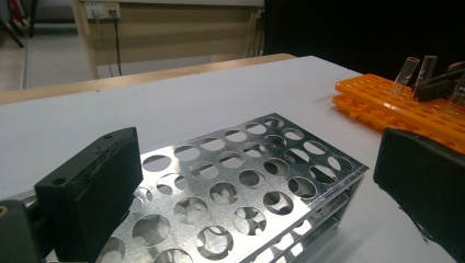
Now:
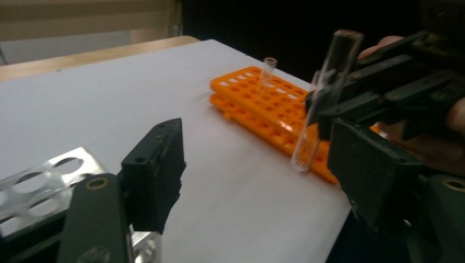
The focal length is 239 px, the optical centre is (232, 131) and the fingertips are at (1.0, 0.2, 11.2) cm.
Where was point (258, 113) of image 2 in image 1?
[392, 110]
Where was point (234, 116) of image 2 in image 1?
[360, 115]
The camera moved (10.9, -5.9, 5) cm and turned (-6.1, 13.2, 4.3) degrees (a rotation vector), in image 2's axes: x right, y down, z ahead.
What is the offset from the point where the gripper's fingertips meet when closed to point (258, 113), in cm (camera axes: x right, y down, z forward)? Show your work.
In image 1: (392, 110)
Lens distortion: small
Corrected for the turn = (392, 110) rotated by (6.1, -13.2, -4.3) degrees = (321, 79)
Shift in x = 321 - 258 = 63 px
Pixels from centre = 321 - 232 = 89 px
Depth = (focal length × move right - pixels from centre × move ahead) / shift = (239 × 10.9 - 89 × 5) / 63 = (2605.1 - 445) / 63 = 2160.1 / 63 = 34.3 cm
Right of the camera = (x - centre x) × depth / focal length = (258 - 232) × 34.3 / 239 = 3.7 cm
Down from the camera = (y - centre y) × depth / focal length = (113 - 131) × 34.3 / 239 = -2.6 cm
Offset = (right, down, depth) - fingertips = (3.7, -2.6, 34.3) - (1.0, 0.2, 11.2) = (2.7, -2.8, 23.1) cm
Between the fingers? no
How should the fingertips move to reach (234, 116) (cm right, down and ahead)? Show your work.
In image 1: (360, 115)
Lens distortion: small
Corrected for the turn = (360, 115) rotated by (6.1, -13.2, -4.3) degrees = (295, 85)
Shift in x = 295 - 234 = 61 px
Pixels from centre = 295 - 232 = 63 px
Depth = (focal length × move right - pixels from centre × move ahead) / shift = (239 × 10.9 - 63 × 5) / 61 = (2605.1 - 315) / 61 = 2290.1 / 61 = 37.5 cm
Right of the camera = (x - centre x) × depth / focal length = (234 - 232) × 37.5 / 239 = 0.3 cm
Down from the camera = (y - centre y) × depth / focal length = (116 - 131) × 37.5 / 239 = -2.4 cm
Offset = (right, down, depth) - fingertips = (0.3, -2.4, 37.5) - (1.0, 0.2, 11.2) = (-0.7, -2.6, 26.3) cm
Between the fingers? no
